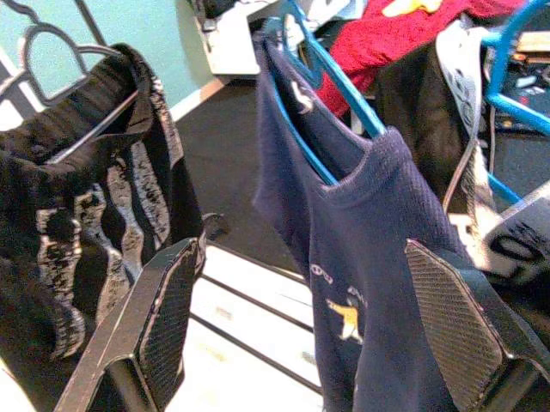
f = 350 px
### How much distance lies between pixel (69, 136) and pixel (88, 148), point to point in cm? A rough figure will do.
2 centimeters

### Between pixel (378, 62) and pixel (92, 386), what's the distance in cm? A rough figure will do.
124 centimeters

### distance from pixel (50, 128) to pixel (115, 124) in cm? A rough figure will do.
8 centimeters

